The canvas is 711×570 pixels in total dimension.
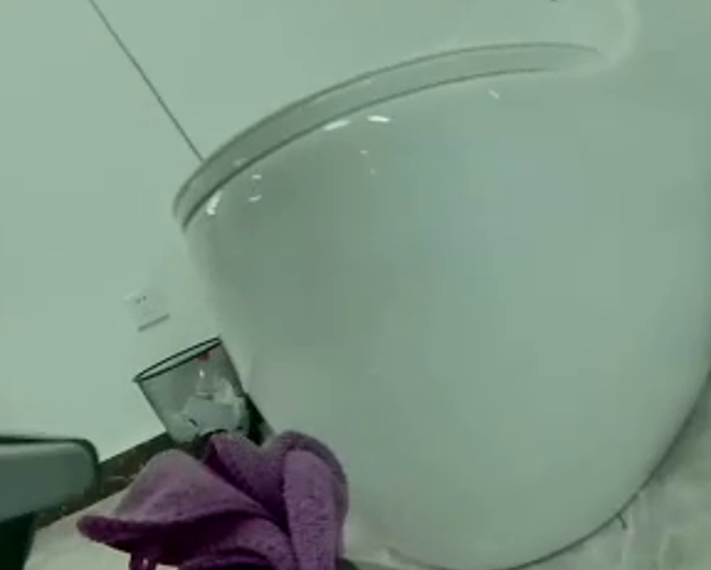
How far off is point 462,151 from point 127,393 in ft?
3.154

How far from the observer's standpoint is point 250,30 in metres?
1.021

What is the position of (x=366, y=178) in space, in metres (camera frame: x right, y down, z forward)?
(0.006, -0.056, 0.201)

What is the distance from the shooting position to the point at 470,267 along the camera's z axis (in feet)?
0.679

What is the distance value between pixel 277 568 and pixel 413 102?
0.712 feet

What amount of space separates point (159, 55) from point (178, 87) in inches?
4.72

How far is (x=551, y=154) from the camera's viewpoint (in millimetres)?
212

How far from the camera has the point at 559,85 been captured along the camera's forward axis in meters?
0.215

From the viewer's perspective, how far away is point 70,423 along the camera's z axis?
2.466 feet

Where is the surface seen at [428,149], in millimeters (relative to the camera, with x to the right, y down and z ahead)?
(39, -72, 200)

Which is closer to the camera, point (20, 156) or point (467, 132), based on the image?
point (467, 132)

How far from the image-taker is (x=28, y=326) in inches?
28.80

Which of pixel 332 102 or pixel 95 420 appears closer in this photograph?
pixel 332 102

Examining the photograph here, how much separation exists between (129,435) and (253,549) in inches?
38.66

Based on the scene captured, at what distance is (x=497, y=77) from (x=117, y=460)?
1.083 meters

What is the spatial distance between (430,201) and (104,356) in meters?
0.935

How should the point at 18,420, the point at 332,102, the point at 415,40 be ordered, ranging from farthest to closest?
the point at 415,40 → the point at 18,420 → the point at 332,102

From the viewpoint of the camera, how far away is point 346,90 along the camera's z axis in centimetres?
20.0

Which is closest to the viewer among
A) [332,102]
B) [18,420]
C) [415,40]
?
[332,102]

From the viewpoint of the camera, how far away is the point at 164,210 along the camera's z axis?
0.897 meters

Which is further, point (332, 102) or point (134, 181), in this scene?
point (134, 181)

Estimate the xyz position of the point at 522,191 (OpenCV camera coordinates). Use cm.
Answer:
(9.3, -5.4, 20.8)

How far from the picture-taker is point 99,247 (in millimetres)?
825
